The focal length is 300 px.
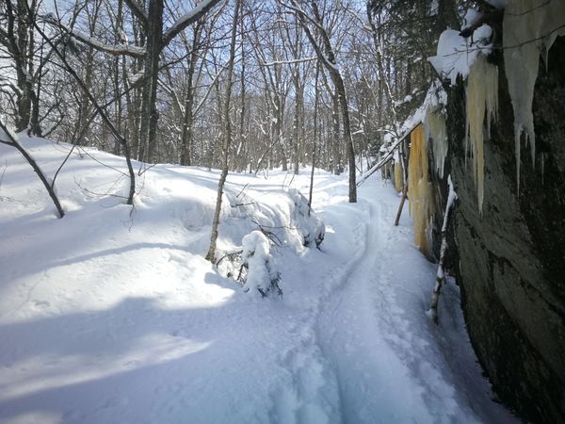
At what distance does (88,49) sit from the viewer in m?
7.04

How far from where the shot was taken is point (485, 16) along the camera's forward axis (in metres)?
2.69

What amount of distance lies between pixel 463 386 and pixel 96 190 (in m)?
5.32

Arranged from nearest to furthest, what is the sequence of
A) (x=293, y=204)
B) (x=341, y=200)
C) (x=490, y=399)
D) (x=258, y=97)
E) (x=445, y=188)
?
1. (x=490, y=399)
2. (x=445, y=188)
3. (x=293, y=204)
4. (x=341, y=200)
5. (x=258, y=97)

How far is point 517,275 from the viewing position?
297 cm

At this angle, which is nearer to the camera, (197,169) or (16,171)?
(16,171)

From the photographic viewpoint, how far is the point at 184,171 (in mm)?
6613

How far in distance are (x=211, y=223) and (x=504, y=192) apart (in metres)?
3.96

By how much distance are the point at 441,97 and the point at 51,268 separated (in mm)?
5784

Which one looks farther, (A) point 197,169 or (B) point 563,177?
(A) point 197,169

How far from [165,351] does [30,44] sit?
716cm

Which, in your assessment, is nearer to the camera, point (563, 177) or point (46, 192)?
point (563, 177)

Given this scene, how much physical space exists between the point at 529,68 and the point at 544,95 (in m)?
0.26

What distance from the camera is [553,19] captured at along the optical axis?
203cm

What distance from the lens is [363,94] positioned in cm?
2164

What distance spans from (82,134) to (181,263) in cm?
239

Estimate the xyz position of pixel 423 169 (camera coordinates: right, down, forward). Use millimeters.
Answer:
(3110, -947, 6648)

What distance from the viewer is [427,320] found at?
4535 mm

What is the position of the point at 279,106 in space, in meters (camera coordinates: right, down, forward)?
(-0.20, -6.45, 18.50)

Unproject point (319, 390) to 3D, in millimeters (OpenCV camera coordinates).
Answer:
(342, 1640, 2766)

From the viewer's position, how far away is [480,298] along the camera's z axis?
396 cm

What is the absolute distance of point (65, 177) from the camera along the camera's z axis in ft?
14.3

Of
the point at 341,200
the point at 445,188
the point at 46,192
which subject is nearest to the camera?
the point at 46,192
